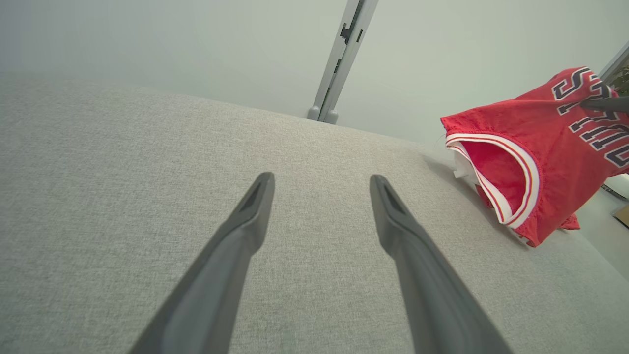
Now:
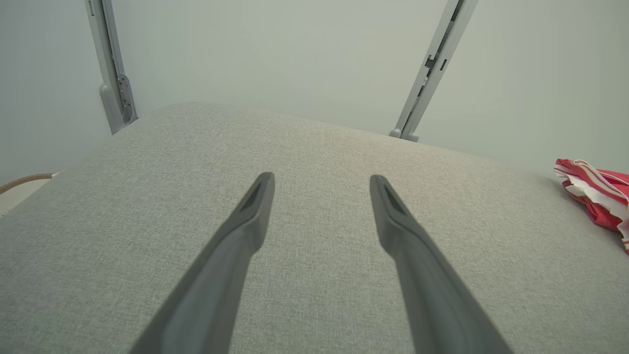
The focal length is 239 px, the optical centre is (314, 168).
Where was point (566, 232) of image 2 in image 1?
[467, 220]
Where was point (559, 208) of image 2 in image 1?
[461, 191]
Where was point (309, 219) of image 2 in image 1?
[126, 254]
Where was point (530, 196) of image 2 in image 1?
[434, 181]
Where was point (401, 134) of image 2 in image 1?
[320, 112]
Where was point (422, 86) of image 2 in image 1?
[339, 59]
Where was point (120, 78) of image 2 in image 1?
out of view
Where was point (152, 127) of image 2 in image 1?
out of view
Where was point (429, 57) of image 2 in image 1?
[344, 26]
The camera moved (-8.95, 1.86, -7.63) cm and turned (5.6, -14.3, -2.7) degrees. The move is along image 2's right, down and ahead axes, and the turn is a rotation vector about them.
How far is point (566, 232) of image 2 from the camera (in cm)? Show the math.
Same point in image 1: (467, 220)
Lens distortion: too large to triangulate
Depth ≈ 33.8 cm
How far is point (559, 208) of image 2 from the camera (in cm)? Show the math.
Same point in image 1: (461, 191)
Lens distortion: too large to triangulate
Depth ≈ 39.4 cm
